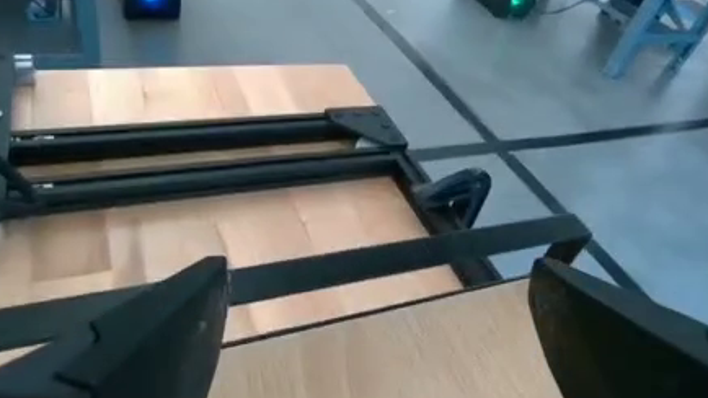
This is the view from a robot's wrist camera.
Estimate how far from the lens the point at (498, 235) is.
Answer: It's 17.6 centimetres away.
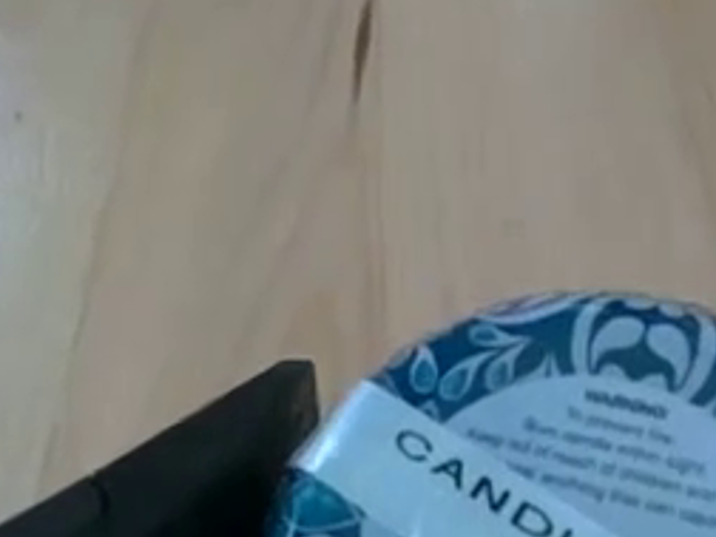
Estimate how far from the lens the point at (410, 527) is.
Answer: It's 7.2 centimetres away.
